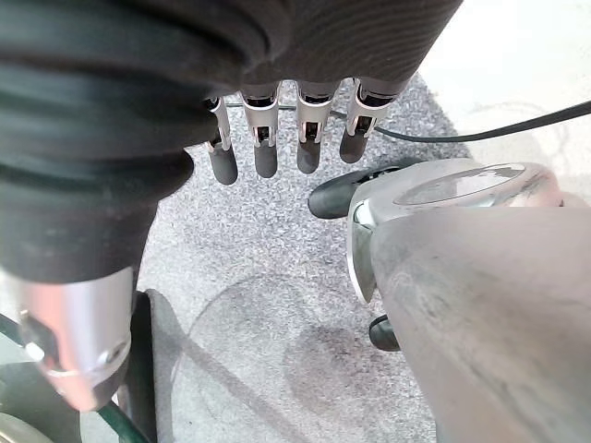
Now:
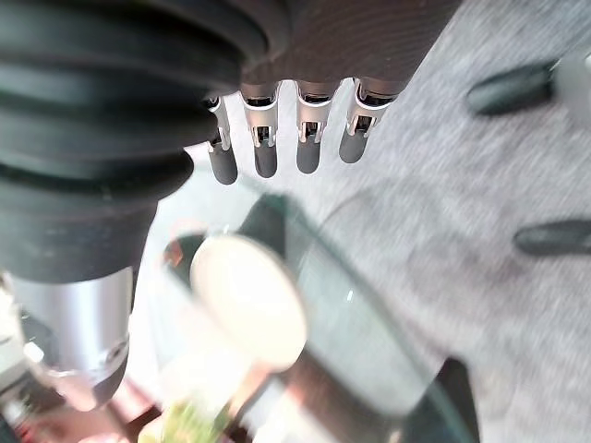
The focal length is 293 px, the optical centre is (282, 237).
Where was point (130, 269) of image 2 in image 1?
on the gripper
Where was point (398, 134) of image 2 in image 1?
[256, 231]
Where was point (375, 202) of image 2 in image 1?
[244, 298]
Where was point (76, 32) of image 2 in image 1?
on the gripper
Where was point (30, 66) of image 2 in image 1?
on the gripper
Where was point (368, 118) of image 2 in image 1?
on the gripper
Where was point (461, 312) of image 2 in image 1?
[340, 413]
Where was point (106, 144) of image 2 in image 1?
on the gripper
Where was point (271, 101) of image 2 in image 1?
on the gripper
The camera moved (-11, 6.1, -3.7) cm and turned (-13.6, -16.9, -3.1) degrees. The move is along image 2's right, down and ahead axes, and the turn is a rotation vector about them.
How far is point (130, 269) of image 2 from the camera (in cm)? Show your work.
In image 1: it moves with the camera, so can't triangulate
Depth by eye ≈ 7.3 cm
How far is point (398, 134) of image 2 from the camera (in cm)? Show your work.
In image 1: (256, 231)
Lens distortion: small
Corrected for the turn = (256, 231) rotated by (13.6, 16.9, 3.1) degrees = (347, 159)
Parallax in x = 347 - 398 = -51 px
Pixels from centre = 347 - 282 = 65 px
Depth = (focal length * move right - pixels from centre * move ahead) / parallax = (293 * (-11) - 65 * (-3.7)) / (-51) = (-3223 - (-240.5)) / (-51) = -2982.5 / (-51) = 58.5 cm
